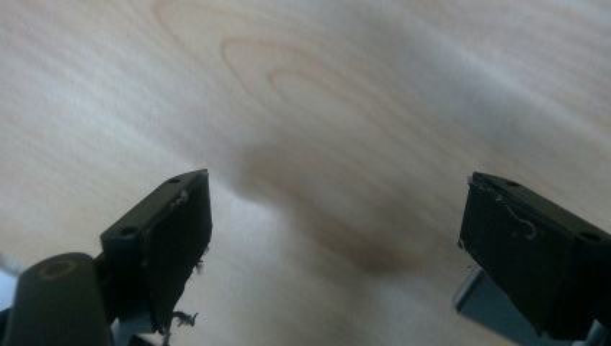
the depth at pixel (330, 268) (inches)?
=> That's 5.0 in.
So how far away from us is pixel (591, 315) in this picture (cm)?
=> Roughly 6.3 cm.
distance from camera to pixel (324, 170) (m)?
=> 0.122 m or so.
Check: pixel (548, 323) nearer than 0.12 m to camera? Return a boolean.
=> True
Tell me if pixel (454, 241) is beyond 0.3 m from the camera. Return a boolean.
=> False
